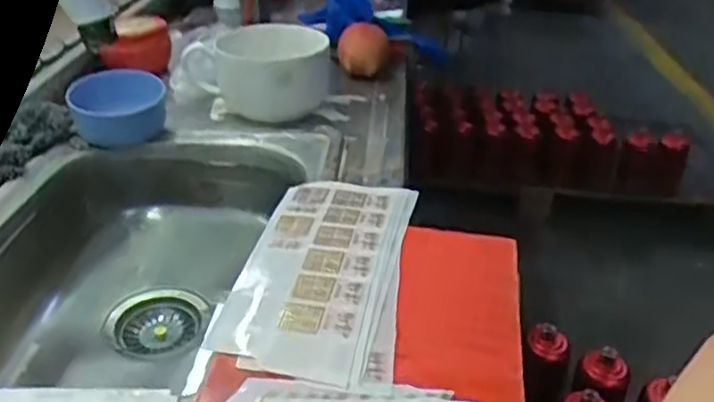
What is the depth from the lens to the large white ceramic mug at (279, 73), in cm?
90.8
